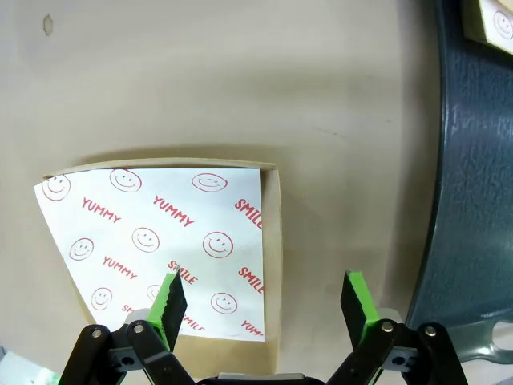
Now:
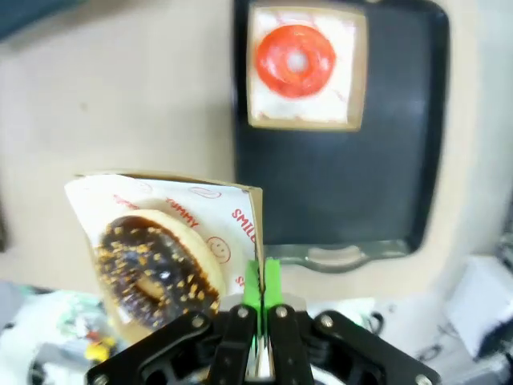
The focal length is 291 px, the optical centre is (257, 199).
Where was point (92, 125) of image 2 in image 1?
[64, 60]
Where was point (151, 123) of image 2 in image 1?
[201, 40]
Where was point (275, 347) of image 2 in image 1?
on the gripper
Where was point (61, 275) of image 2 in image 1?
[33, 345]
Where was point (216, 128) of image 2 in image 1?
[374, 60]
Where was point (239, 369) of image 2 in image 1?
on the gripper
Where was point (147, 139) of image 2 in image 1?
[187, 79]
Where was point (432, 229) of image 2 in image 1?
out of view
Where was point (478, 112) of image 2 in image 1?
out of view
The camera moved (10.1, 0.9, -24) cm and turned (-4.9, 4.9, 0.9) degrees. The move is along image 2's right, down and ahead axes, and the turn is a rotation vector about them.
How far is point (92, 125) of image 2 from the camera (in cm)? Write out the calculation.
Same point in image 1: (64, 60)
Lens distortion: too large to triangulate
Depth ~ 36.1 cm
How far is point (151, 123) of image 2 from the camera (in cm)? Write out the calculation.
Same point in image 1: (201, 40)
Lens distortion: too large to triangulate
Depth ~ 36.2 cm
